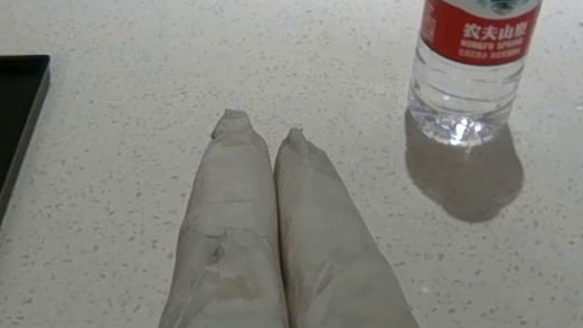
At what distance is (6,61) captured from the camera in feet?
1.633

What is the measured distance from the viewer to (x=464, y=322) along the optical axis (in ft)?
1.167

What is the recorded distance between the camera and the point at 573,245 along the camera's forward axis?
394mm

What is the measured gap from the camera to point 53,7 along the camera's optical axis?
1.864ft

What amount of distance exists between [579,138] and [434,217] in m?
0.117

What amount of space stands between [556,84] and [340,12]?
0.164m

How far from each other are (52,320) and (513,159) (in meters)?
0.280

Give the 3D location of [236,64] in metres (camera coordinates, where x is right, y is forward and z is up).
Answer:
(-0.041, 0.510, 0.069)

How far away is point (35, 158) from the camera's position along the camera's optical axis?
433 mm

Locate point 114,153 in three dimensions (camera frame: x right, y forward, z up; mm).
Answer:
(-111, 439, 5)

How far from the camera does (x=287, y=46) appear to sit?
1.730ft

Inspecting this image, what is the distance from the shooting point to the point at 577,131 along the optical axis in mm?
463

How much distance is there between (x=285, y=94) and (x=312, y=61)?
0.043 metres

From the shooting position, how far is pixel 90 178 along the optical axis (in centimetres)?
42.1

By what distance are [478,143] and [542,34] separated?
5.45 inches

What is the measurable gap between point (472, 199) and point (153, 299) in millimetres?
187

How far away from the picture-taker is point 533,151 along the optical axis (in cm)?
44.9

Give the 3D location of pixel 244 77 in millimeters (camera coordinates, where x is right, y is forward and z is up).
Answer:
(-34, 499, 58)
